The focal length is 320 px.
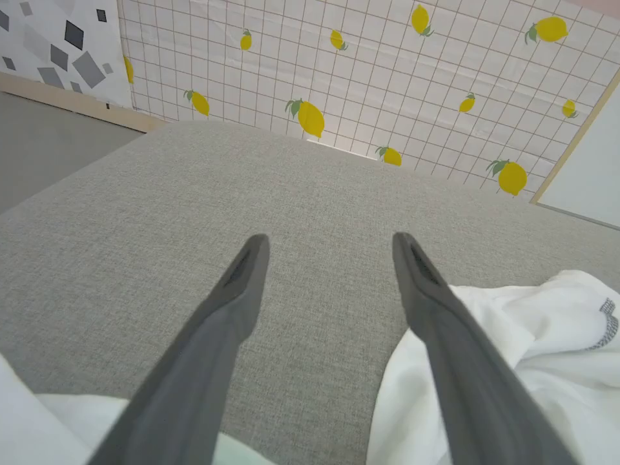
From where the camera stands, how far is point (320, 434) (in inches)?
5.74

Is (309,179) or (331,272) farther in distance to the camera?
(309,179)

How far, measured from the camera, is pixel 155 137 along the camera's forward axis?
0.35 m

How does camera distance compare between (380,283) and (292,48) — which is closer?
(380,283)

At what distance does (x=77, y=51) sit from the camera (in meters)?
0.90

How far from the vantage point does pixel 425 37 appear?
68.5cm

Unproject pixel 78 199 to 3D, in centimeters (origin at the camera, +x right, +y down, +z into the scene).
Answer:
(-18.4, -2.7, 25.2)

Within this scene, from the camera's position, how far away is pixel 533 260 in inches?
10.53

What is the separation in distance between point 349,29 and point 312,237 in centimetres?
67.8

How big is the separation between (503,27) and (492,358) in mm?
843

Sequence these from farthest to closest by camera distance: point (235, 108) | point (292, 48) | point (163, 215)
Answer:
point (235, 108)
point (292, 48)
point (163, 215)

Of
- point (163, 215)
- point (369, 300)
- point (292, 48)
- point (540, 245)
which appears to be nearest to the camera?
point (369, 300)

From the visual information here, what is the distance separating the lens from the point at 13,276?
0.19 meters

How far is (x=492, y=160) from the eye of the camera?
0.81m

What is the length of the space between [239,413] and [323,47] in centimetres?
80.8

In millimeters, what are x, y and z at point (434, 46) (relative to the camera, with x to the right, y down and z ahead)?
(287, -432, 692)

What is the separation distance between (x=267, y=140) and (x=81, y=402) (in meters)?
0.31

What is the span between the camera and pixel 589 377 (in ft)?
0.59

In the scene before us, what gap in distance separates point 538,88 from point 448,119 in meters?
0.21

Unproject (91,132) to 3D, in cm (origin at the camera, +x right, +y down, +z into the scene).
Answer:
(-69.2, -31.9, 99.2)

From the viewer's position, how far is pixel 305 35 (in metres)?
0.74

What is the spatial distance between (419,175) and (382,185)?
72 millimetres

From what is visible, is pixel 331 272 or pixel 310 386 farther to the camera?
pixel 331 272
